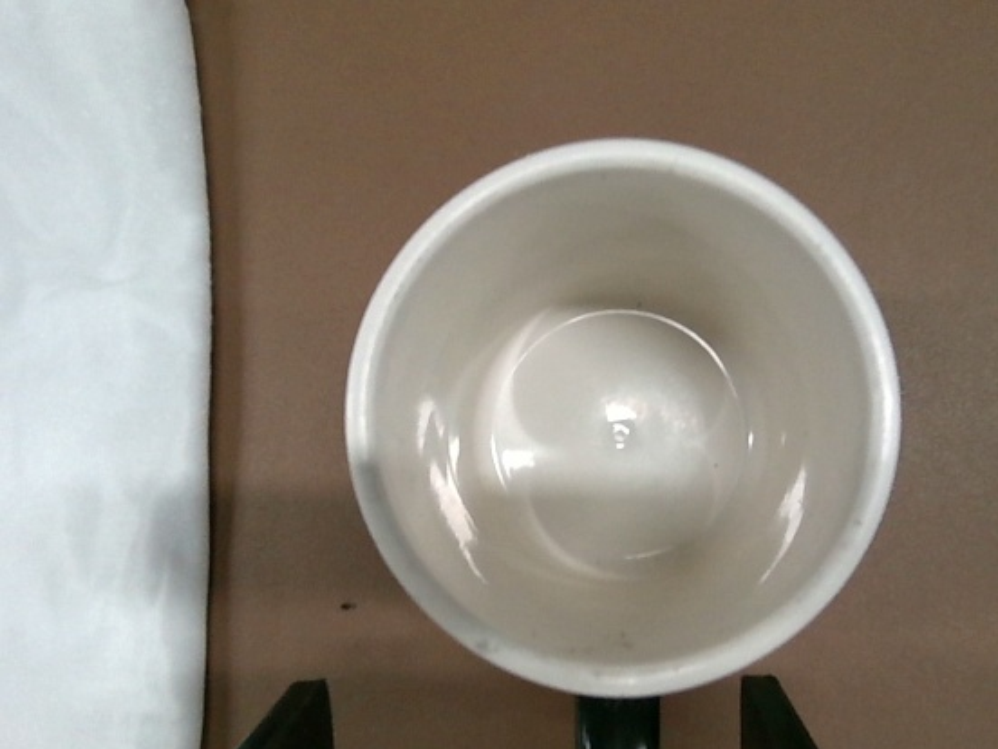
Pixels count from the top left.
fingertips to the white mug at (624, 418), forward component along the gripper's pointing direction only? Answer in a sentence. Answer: For the fingertips to be even with the white mug at (624, 418), the arm must advance 4.6 centimetres.
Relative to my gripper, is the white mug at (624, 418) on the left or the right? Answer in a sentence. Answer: Relative to the gripper, the white mug at (624, 418) is on the right.
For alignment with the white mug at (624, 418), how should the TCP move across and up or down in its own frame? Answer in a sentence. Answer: To line the gripper up with the white mug at (624, 418) in its own frame, it should move 2.3 centimetres right and 6.0 centimetres up.
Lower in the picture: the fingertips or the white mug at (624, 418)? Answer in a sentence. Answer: The fingertips are lower in the picture.
